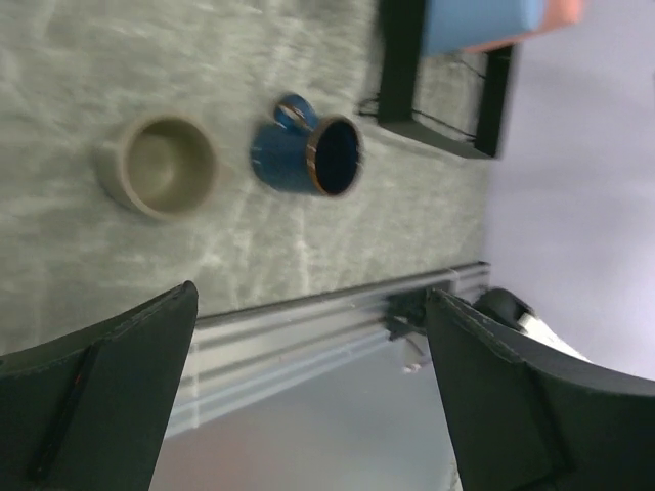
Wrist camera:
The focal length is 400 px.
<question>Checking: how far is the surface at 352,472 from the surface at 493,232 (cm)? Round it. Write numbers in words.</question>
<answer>fifty-five centimetres</answer>
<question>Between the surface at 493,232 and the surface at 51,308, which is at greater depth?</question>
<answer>the surface at 493,232</answer>
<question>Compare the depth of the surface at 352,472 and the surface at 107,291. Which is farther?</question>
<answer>the surface at 352,472</answer>
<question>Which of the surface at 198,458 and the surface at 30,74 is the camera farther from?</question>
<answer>the surface at 198,458</answer>
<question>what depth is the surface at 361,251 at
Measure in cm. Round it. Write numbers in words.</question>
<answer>fifty centimetres</answer>
